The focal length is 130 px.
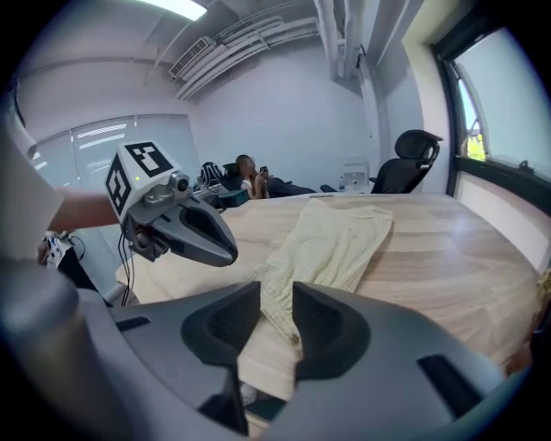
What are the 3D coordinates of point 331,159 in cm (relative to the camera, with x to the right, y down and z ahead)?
(81.2, -83.8, 168.0)

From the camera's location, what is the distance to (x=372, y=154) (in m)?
1.215

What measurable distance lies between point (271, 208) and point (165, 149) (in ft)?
8.799

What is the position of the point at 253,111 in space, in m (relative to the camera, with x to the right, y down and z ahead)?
(-0.360, -1.773, 1.782)

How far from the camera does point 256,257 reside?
29.5cm

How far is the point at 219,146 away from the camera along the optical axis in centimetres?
229.7

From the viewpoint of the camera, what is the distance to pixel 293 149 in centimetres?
183.2

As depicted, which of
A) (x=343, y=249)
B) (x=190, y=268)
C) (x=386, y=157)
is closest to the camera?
(x=343, y=249)

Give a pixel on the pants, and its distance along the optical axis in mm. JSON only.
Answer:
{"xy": [336, 237], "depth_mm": 290}

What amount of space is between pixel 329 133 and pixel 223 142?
1909 millimetres

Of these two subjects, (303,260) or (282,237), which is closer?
(303,260)

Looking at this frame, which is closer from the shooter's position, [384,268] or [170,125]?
[384,268]

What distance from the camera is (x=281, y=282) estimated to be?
20.8cm

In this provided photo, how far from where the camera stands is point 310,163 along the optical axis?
5.979 feet

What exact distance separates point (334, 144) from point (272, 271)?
1948 mm

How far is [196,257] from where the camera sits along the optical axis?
0.428 ft

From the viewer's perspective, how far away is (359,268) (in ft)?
0.620

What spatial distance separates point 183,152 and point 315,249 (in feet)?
10.185
